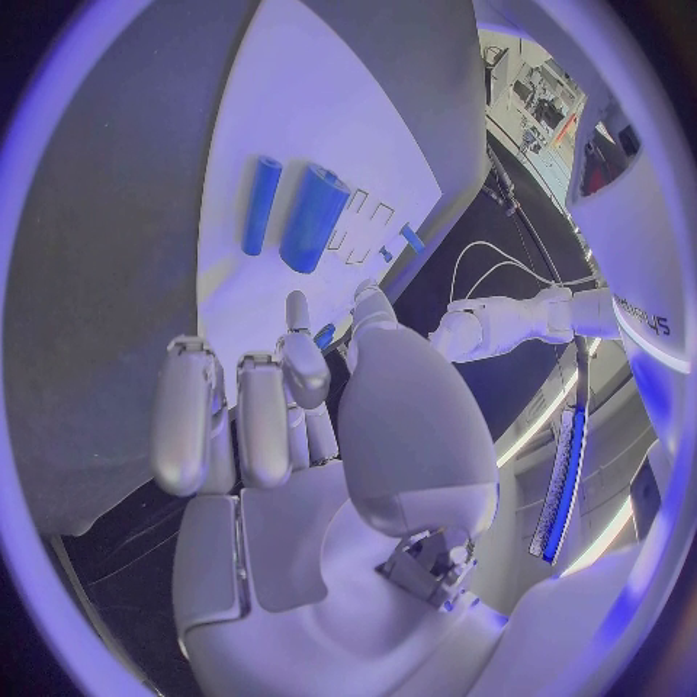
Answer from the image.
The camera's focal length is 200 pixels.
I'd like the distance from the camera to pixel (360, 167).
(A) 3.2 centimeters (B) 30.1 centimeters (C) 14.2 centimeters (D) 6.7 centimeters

(C)

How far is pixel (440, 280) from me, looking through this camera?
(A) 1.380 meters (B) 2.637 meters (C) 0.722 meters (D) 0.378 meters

(C)

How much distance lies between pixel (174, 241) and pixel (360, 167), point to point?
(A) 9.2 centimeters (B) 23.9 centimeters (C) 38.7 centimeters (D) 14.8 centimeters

(D)

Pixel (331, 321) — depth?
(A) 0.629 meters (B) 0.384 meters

(B)

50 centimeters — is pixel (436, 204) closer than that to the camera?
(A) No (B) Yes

(B)

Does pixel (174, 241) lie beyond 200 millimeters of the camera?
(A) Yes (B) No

(B)

